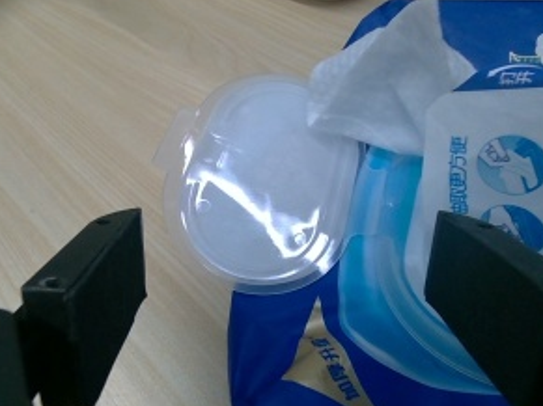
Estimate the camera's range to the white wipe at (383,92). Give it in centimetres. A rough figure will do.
approx. 13 centimetres
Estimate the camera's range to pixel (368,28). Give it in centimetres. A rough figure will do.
approx. 16 centimetres
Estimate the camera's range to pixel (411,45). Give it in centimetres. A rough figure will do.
approx. 11 centimetres
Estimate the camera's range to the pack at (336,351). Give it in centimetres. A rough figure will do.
approx. 11 centimetres
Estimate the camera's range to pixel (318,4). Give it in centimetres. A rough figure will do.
approx. 27 centimetres
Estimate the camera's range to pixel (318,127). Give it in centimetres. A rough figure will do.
approx. 14 centimetres
